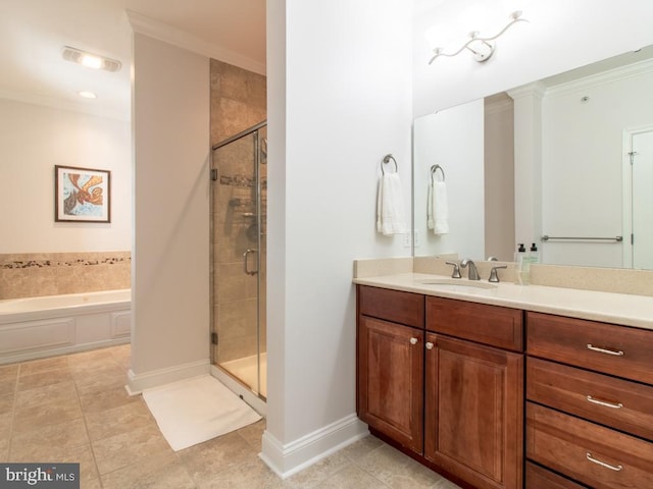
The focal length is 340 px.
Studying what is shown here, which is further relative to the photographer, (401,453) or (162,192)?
(162,192)

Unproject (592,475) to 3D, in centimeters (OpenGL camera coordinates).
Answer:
(83, -72, -106)

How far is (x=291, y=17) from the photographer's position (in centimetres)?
156

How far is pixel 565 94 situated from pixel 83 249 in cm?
469

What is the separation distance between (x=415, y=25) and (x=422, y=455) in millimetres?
2484

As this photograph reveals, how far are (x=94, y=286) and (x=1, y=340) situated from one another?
1.12m

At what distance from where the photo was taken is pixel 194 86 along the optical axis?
2.66 meters

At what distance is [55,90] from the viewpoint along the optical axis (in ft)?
11.4

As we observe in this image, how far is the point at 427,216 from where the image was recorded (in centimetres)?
214

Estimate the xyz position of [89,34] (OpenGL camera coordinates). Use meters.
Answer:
(-1.80, 1.60, -2.56)

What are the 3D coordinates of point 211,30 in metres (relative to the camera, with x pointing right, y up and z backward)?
(-0.86, 1.61, -2.53)

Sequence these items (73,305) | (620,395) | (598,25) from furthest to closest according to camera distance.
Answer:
1. (73,305)
2. (598,25)
3. (620,395)

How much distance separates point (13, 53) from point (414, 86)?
129 inches

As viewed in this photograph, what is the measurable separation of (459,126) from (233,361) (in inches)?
91.3

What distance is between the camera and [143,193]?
2.43m

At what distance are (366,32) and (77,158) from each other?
3.69m

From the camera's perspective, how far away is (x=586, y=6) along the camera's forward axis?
1569mm

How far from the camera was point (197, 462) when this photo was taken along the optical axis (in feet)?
5.43

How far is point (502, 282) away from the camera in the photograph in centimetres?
179

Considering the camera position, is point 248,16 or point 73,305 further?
point 73,305

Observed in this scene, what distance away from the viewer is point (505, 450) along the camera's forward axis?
4.12ft

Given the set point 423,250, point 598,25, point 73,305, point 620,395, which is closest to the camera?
point 620,395

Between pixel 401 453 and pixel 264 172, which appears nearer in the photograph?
pixel 401 453
